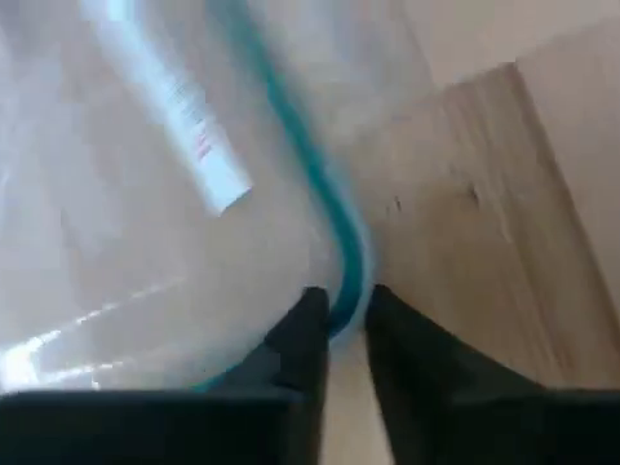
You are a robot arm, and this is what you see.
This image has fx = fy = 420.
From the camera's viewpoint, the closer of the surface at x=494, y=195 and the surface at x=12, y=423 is the surface at x=12, y=423.
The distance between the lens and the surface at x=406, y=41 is 8.0 cm.
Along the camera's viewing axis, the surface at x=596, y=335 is 7.8 cm out.
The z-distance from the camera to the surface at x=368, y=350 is 9.6 cm.
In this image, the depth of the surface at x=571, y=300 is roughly 7.8 cm.
